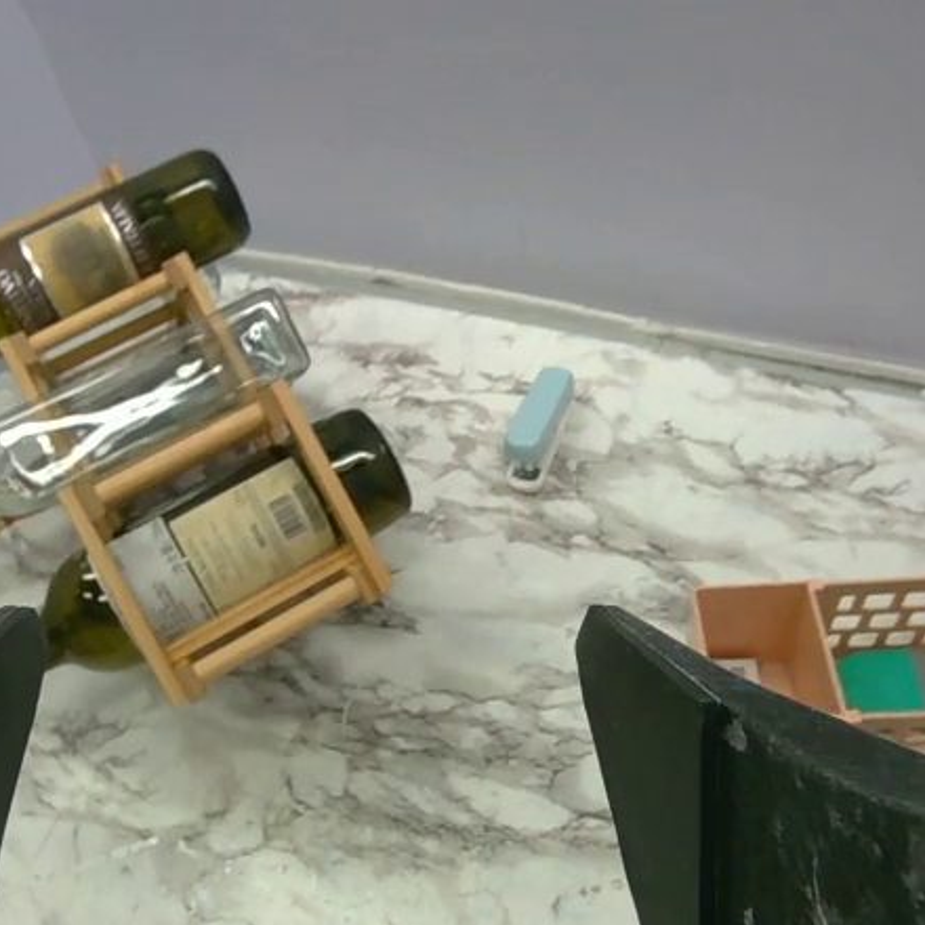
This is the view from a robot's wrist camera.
Q: Estimate how far the rack near (x=280, y=627) sits to the left or right of the gripper tips. In mm, please.
A: Left by 28 mm.
Q: how far forward must the claw go to be level with the rack near (x=280, y=627)
In mm, please.
A: 177 mm.
